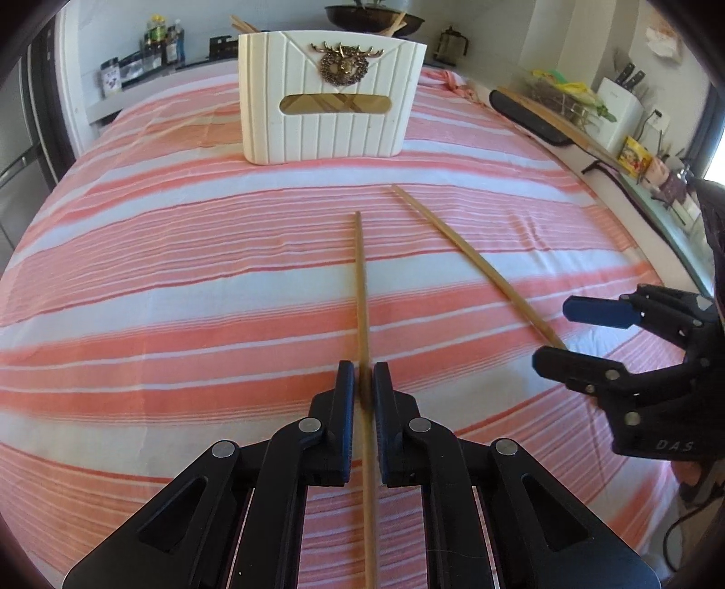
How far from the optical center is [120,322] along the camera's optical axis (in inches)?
4.70

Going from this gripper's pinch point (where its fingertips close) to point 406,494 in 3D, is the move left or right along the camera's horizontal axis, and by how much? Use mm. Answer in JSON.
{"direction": "right", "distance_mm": 20}

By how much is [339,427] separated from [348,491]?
0.145 ft

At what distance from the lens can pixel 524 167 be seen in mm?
312

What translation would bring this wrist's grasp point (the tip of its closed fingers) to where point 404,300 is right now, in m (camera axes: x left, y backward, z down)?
(-0.025, -0.025, -0.035)

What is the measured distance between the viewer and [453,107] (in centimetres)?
44.1

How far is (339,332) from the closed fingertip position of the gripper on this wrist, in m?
0.02

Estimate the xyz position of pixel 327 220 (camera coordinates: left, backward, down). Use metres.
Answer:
(0.022, -0.186, -0.055)

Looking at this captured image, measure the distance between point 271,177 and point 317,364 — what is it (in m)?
0.16

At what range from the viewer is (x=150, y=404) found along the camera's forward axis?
3.94 inches

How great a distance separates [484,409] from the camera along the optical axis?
0.402 ft

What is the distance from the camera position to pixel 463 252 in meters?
0.18

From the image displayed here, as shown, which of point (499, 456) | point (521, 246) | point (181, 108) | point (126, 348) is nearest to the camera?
point (499, 456)

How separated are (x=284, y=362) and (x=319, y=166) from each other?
0.18m

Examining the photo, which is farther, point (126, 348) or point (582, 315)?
point (582, 315)

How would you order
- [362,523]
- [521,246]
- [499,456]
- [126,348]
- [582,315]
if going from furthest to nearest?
[521,246] → [582,315] → [126,348] → [362,523] → [499,456]

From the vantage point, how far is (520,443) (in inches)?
4.42

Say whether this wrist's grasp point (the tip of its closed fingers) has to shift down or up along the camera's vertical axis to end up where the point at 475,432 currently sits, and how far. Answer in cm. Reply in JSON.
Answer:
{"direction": "down", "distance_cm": 2.8}

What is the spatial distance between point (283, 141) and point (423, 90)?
0.49 m

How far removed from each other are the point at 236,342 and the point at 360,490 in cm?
8.9

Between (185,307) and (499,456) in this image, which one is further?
(185,307)

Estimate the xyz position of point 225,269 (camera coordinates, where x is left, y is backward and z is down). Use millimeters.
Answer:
(79, -151, -18)

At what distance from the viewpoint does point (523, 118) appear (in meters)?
0.42

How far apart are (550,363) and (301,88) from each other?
251mm

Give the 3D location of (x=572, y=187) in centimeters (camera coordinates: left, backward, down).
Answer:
(-32.7, -31.2, -17.4)

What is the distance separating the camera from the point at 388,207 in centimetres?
20.3

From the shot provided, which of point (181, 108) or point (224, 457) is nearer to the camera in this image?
point (224, 457)
